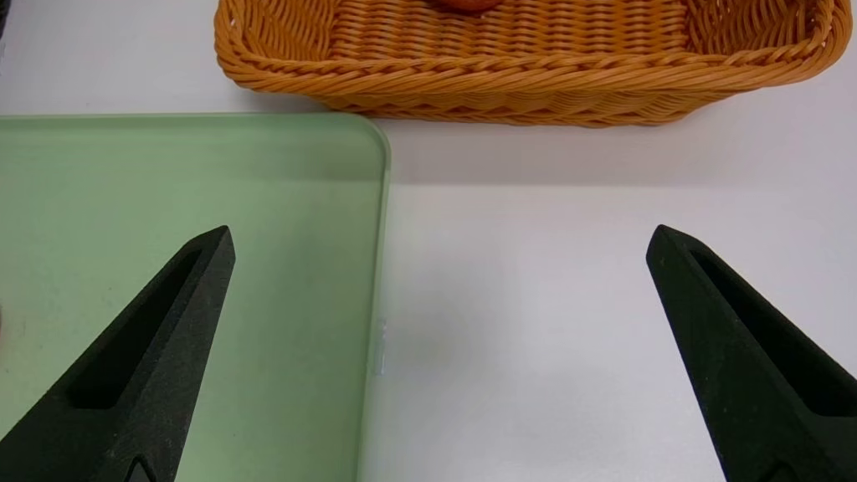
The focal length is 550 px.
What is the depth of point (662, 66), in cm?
24.3
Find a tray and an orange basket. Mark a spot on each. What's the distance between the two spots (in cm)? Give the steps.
Tray: at (28, 212), depth ≈ 36.0 cm
Orange basket: at (619, 43), depth ≈ 33.5 cm
Gap across the image ≈ 39.7 cm
Depth gap = 36.0 − 33.5 = 2.5 cm
Straight-line distance = √(gap across the image² + depth gap²) = √(39.7² + 2.5²) = 39.8 cm
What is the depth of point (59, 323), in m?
0.330
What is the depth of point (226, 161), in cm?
35.5
